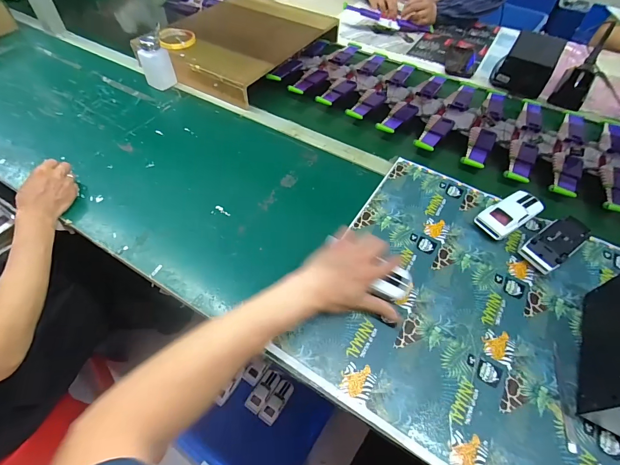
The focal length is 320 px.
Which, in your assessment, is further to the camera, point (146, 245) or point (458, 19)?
point (458, 19)

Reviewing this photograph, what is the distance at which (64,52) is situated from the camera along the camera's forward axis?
89.6 centimetres

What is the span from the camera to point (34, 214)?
0.505 metres

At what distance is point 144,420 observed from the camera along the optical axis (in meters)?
0.267

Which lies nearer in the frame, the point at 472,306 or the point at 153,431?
the point at 153,431

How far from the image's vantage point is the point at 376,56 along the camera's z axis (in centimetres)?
88.9

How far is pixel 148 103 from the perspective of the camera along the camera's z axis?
2.485 feet

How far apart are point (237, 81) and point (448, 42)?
0.717 meters

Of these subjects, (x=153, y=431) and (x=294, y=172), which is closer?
(x=153, y=431)

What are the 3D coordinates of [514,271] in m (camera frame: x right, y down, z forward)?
(0.329, 0.062, 0.522)

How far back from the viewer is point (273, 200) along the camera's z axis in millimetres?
587

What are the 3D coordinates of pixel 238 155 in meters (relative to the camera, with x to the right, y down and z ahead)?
(-0.143, -0.154, 0.651)

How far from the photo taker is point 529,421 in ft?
1.291

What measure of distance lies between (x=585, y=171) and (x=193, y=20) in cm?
103.5

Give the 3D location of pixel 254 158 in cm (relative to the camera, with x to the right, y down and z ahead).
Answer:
(-11.0, -14.7, 64.6)

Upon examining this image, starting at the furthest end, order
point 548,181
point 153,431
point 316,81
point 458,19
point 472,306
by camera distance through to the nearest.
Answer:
point 458,19
point 316,81
point 548,181
point 472,306
point 153,431

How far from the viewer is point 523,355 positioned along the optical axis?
0.438m

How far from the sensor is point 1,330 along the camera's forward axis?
414mm

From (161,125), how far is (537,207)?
2.488 feet

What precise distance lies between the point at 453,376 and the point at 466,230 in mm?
253

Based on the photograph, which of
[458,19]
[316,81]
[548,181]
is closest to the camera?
[548,181]

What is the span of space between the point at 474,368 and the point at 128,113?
82.6 cm
